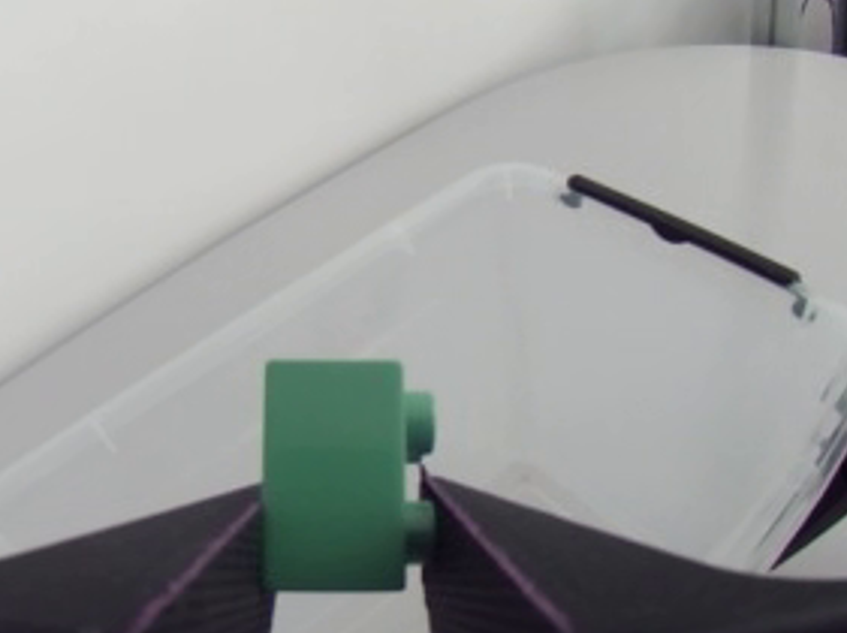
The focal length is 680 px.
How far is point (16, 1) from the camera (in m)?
0.433
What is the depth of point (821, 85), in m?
0.647
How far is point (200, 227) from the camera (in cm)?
62.5
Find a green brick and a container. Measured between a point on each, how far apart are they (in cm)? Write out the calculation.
Green brick: at (330, 462), depth ≈ 9.7 cm
Container: at (679, 351), depth ≈ 25.9 cm
Gap across the image ≈ 13.9 cm
Depth gap = 25.9 - 9.7 = 16.2 cm
Straight-line distance = sqrt(gap across the image^2 + depth gap^2) = sqrt(13.9^2 + 16.2^2) = 21.3 cm
